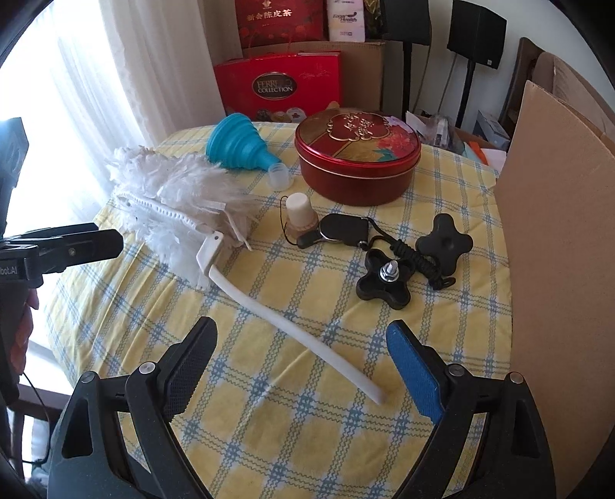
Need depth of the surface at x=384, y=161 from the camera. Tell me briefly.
About 13.6 cm from the camera.
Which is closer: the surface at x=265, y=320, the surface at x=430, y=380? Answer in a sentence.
The surface at x=430, y=380 is the nearer one.
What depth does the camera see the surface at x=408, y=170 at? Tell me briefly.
Depth: 14.0 cm.
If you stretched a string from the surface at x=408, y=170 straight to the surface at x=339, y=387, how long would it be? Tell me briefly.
Estimated: 13.9 cm.
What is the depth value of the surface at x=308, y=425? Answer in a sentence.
It's 9.9 cm away.
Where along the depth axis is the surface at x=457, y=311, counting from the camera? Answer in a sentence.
The surface at x=457, y=311 sits about 12.3 cm away.
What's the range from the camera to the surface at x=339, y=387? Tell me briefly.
Maybe 10.9 cm.
